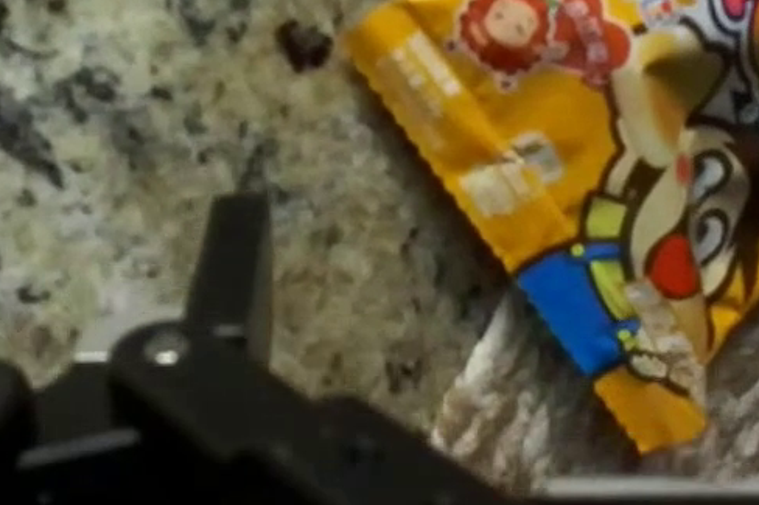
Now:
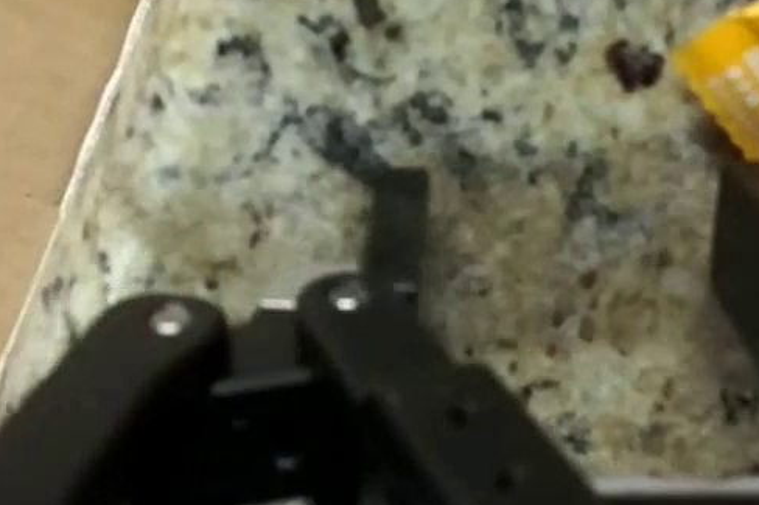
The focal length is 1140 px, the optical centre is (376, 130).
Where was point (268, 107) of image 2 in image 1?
out of view
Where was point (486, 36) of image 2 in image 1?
[155, 12]
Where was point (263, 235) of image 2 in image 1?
out of view
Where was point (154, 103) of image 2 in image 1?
out of view
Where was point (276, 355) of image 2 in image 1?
on the gripper
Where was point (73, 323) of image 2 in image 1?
out of view
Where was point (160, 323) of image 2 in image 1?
on the gripper
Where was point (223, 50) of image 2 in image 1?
out of view
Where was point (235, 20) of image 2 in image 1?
out of view
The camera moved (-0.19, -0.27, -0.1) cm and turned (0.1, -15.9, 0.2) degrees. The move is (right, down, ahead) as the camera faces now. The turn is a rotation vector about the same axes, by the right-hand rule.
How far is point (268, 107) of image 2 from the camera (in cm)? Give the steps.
In image 1: out of view, so can't triangulate
Estimated depth: about 16.3 cm
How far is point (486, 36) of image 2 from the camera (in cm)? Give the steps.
In image 1: (155, 12)
Lens distortion: small
With the camera's turn undone = (155, 12) rotated by (-0.1, 15.9, -0.2) degrees = (474, 16)
Disparity in y = 16 - 36 = -20 px
Pixels from centre = 16 - 130 = -114 px
Depth = (focal length * move down - pixels from centre * move ahead) / disparity = (1140 * (-0.27) - (-114) * (-0.1)) / (-20) = (-307.8 - 11.4) / (-20) = -319.2 / (-20) = 16.0 cm
